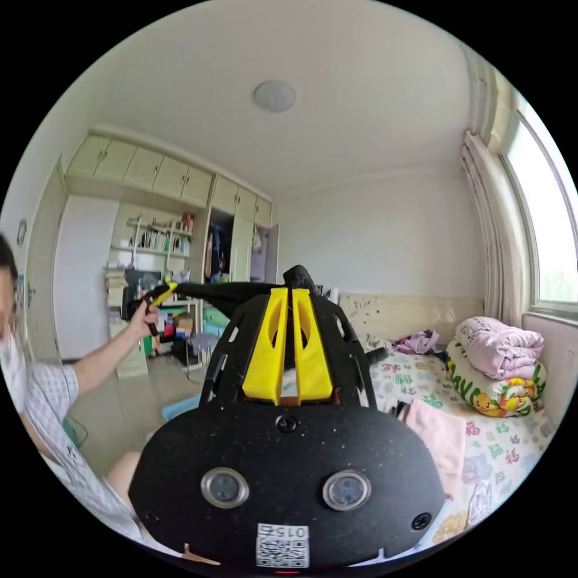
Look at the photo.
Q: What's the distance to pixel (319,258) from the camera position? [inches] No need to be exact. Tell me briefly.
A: From the viewpoint of this photo, pixel (319,258) is 112 inches away.
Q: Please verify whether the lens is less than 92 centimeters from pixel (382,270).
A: Nope
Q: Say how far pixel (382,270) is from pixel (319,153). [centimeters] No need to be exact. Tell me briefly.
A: The segment joining pixel (382,270) and pixel (319,153) has a length of 201 centimeters.
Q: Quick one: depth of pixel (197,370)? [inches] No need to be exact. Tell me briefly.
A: In this image, the depth of pixel (197,370) is roughly 83 inches.
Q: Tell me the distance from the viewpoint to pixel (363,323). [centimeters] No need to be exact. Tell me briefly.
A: Measured from the camera, pixel (363,323) is 230 centimeters away.
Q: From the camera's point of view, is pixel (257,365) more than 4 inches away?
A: Nope
